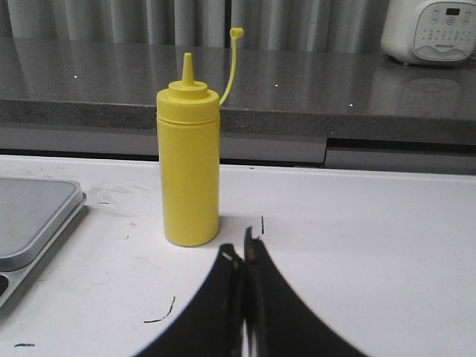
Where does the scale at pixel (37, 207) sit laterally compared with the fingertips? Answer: 21.9 centimeters to the left
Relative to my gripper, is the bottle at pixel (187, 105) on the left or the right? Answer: Left
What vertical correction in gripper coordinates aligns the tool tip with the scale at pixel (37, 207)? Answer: 10.8 centimeters down
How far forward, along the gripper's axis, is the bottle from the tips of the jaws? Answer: 23.3 centimeters
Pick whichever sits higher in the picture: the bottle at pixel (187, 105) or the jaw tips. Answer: The bottle at pixel (187, 105)
